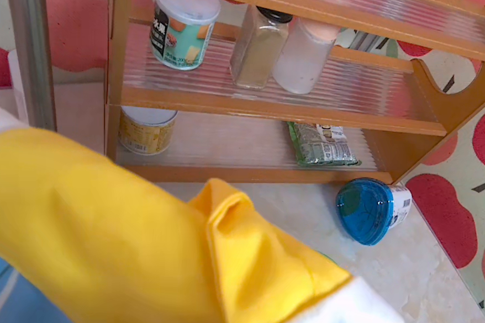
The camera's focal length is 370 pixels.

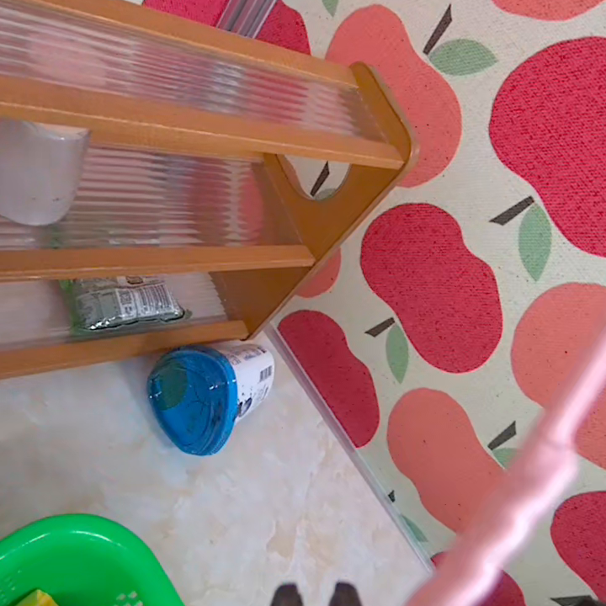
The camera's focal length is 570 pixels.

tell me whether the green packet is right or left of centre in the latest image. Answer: left
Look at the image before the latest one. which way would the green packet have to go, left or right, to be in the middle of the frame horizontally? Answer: left
